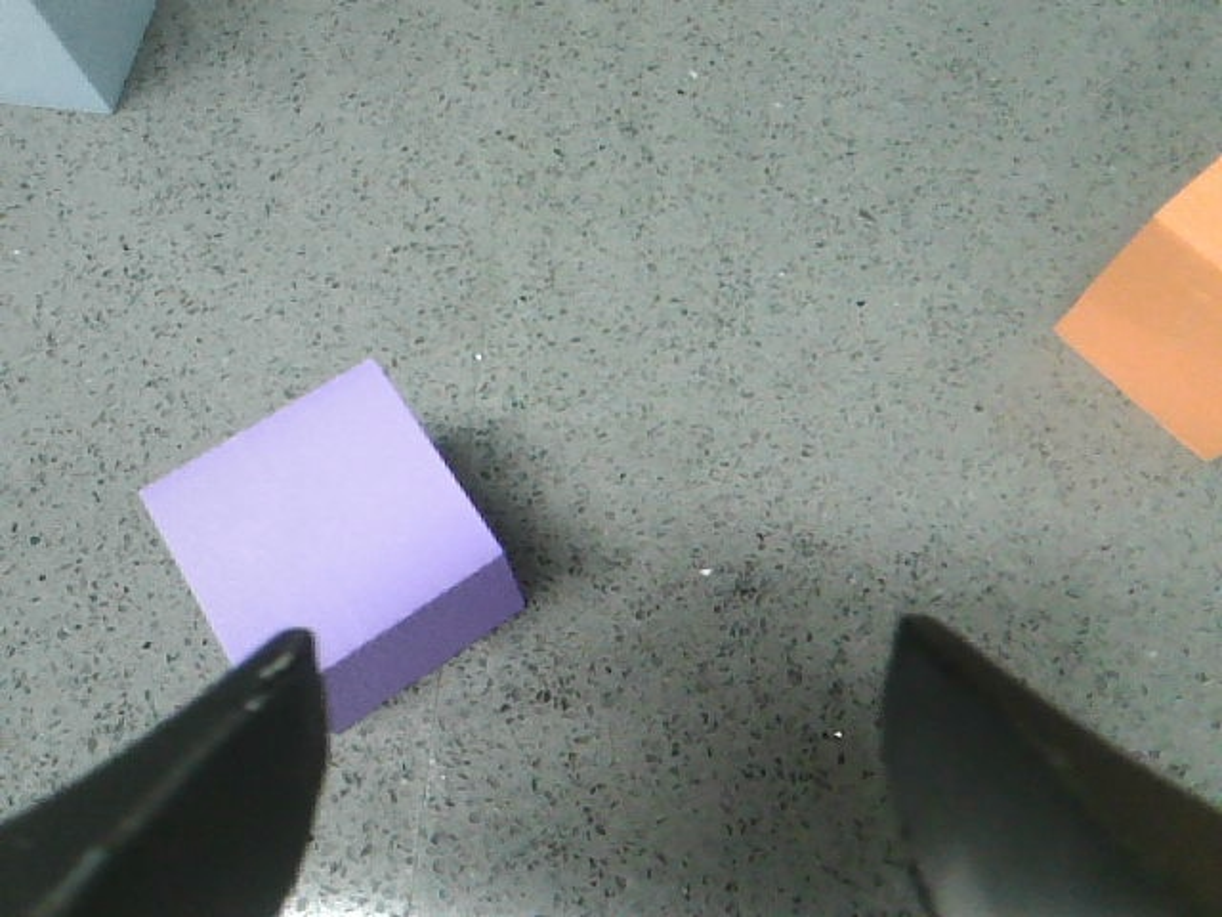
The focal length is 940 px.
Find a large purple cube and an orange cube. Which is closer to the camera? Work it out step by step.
Large purple cube: pixel (329, 524), depth: about 21.2 cm
Orange cube: pixel (1142, 325), depth: about 26.6 cm
Comparison: 21.2 < 26.6
Closer: large purple cube
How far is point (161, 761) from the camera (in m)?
0.08
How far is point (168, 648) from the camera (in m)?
0.26
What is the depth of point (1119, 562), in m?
0.27
